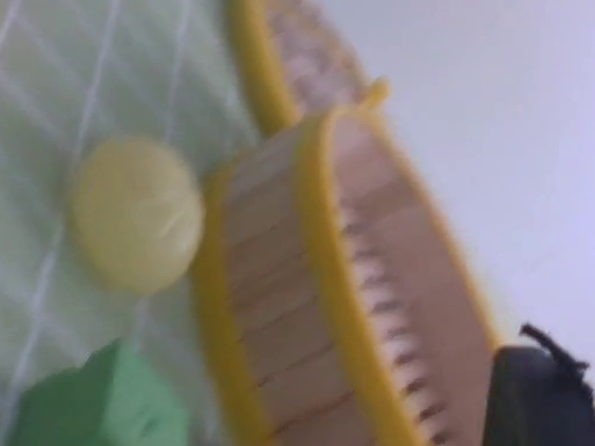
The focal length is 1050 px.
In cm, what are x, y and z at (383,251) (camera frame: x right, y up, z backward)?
(4.8, -1.6, -59.3)

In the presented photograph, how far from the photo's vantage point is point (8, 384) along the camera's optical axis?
29.7 cm

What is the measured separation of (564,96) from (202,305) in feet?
1.706

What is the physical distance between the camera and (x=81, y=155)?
1.286ft

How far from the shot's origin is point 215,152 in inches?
20.22

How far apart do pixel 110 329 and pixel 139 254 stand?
0.091 ft

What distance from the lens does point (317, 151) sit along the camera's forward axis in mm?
435

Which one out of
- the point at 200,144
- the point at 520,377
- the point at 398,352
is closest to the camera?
the point at 520,377

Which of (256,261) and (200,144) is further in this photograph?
(200,144)

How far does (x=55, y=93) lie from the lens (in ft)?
1.279

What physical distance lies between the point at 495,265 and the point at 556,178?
0.101 metres

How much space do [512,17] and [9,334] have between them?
1.950 ft

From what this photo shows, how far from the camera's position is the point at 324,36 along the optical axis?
69.7 centimetres

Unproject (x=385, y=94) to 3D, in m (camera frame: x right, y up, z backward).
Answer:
(0.060, 0.088, -0.719)

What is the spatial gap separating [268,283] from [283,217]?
0.028 metres

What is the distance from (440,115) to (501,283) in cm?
19.1

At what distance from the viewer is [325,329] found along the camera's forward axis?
0.398 m

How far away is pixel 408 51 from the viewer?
826 mm

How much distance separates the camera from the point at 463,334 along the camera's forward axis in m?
0.590

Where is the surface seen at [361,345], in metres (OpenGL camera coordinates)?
(0.023, -0.045, -0.393)

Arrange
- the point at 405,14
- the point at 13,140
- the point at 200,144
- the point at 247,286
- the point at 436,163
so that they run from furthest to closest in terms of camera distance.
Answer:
the point at 436,163 > the point at 405,14 > the point at 200,144 > the point at 247,286 > the point at 13,140

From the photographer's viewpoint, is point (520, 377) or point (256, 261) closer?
point (520, 377)

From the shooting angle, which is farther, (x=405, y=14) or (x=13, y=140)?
(x=405, y=14)
